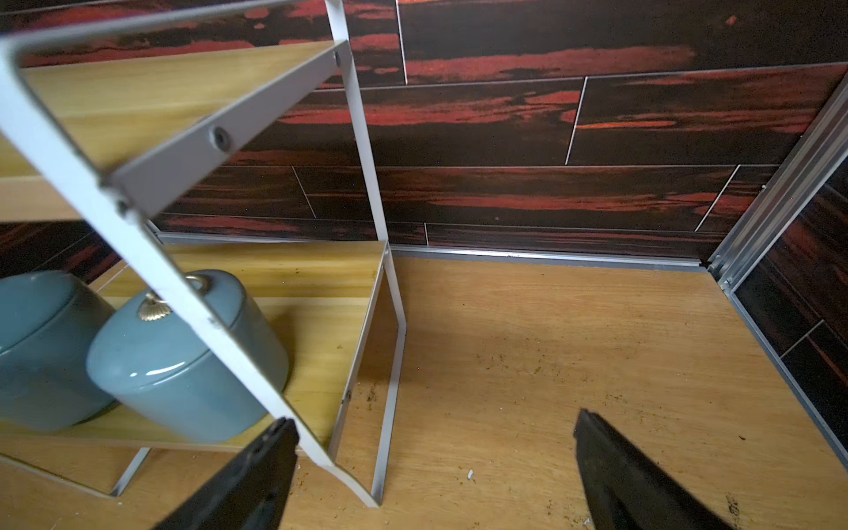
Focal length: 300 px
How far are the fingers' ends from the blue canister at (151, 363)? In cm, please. 14.5
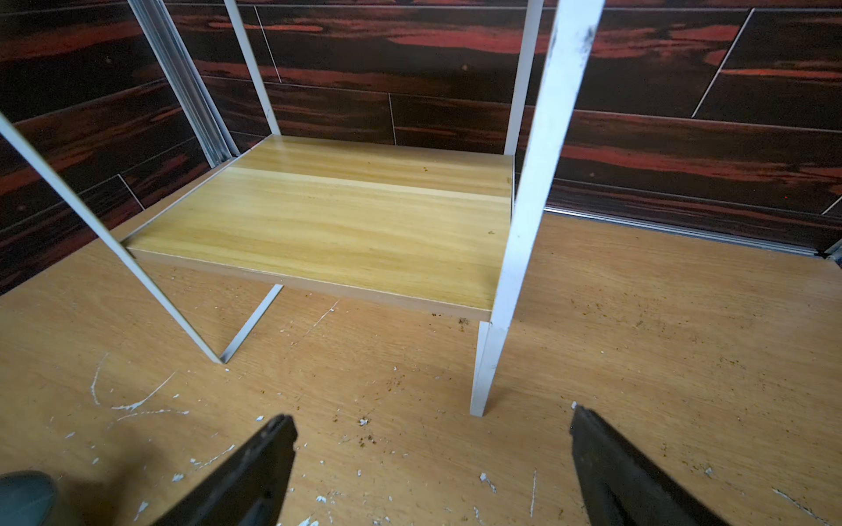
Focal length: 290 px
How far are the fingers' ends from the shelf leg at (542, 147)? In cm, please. 10.0
